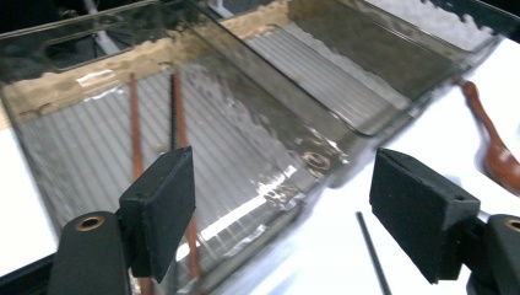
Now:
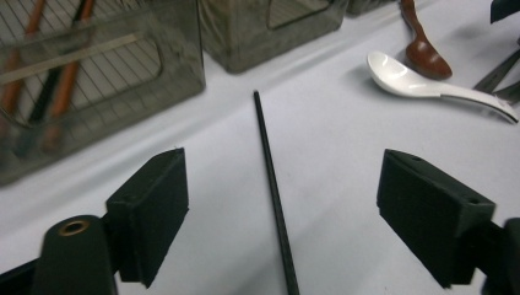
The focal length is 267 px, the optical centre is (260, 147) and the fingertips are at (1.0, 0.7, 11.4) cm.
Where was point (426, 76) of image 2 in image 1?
[513, 194]
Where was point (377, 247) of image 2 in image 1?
out of view
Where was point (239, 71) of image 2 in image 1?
[341, 184]
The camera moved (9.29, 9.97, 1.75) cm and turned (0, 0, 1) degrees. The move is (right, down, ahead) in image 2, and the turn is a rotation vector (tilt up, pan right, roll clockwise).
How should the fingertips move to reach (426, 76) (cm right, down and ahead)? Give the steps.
Match in image 1: (513, 194)
Lens distortion: small
With the camera's turn undone = (513, 194) rotated by (0, 0, -1) degrees = (514, 190)
Shift in y = 190 − 76 = 114 px
Pixels from centre = 190 − 147 = 43 px
Depth = (focal length × move down − pixels from centre × move ahead) ÷ shift = (267 × 9.97 − 43 × 1.75) ÷ 114 = (2661.99 − 75.25) ÷ 114 = 2586.74 ÷ 114 = 22.7 cm
Right of the camera ≈ 14.3 cm
Down from the camera ≈ -6.0 cm
From the fingertips = (right, down, depth) − fingertips = (14.3, -6.0, 22.7) − (1.0, 0.7, 11.4) = (13.3, -6.7, 11.3) cm
Between the fingers? no
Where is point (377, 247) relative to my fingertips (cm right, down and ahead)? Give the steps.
Match in image 1: out of view, so can't triangulate
Depth by eye ≈ 15.2 cm
Right of the camera = (x − centre x) × depth ÷ focal length = (377 − 260) × 15.2 ÷ 267 = 6.7 cm
Down from the camera = (y − centre y) × depth ÷ focal length = (247 − 147) × 15.2 ÷ 267 = 5.7 cm
From the fingertips = (right, down, depth) − fingertips = (6.7, 5.7, 15.2) − (1.0, 0.7, 11.4) = (5.7, 5.0, 3.8) cm
Between the fingers? no
